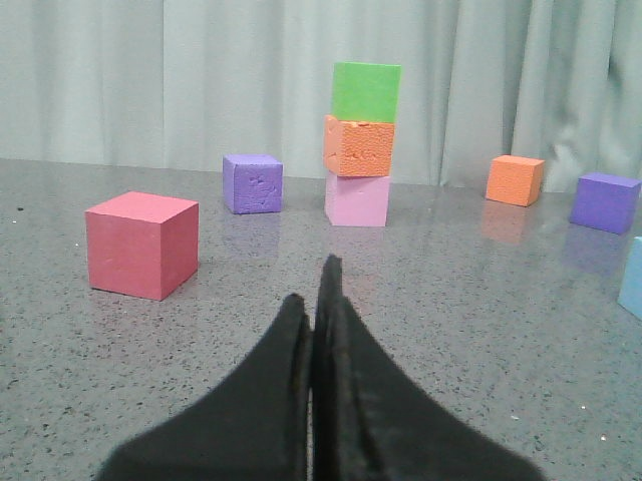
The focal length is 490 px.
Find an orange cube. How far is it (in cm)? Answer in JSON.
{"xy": [516, 175], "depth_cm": 69.9}
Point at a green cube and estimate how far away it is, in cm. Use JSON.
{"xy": [364, 87], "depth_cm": 51.5}
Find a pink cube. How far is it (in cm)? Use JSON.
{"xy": [141, 234], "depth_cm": 35.0}
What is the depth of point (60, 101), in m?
0.756
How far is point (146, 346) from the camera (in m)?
0.306
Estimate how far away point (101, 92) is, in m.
0.753
